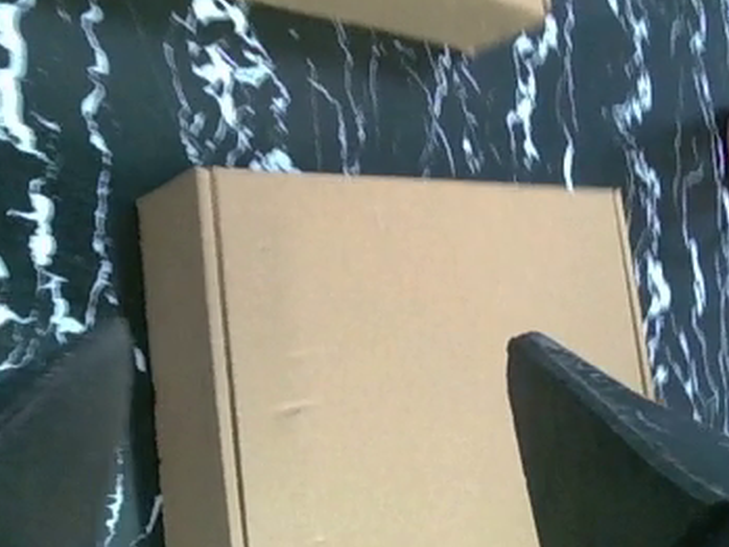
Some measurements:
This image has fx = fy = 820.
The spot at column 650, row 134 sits 605 mm from the camera.
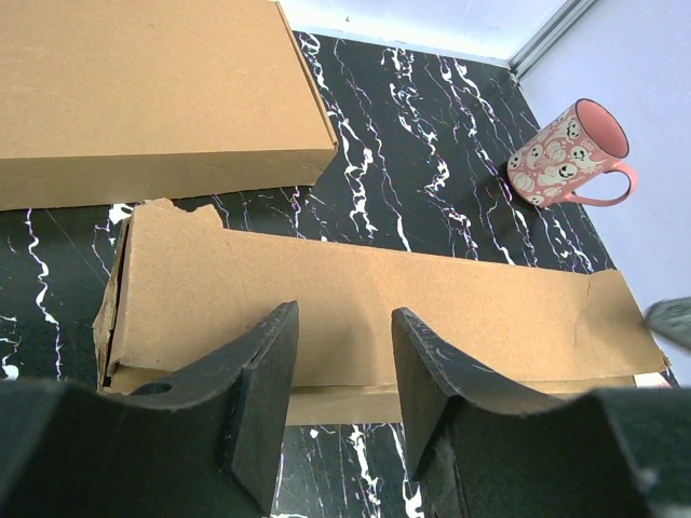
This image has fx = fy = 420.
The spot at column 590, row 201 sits 539 mm from the camera.
